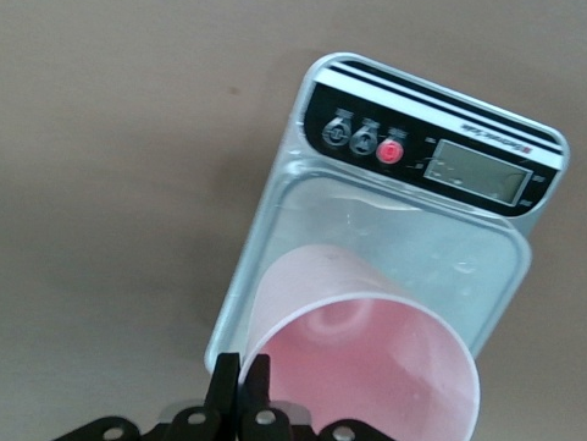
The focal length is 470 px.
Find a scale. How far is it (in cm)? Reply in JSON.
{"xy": [403, 171], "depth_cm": 24.5}
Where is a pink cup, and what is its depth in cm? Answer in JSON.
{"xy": [356, 351], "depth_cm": 21.6}
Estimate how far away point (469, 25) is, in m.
0.24
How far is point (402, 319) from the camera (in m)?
0.20
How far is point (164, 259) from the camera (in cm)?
27.9
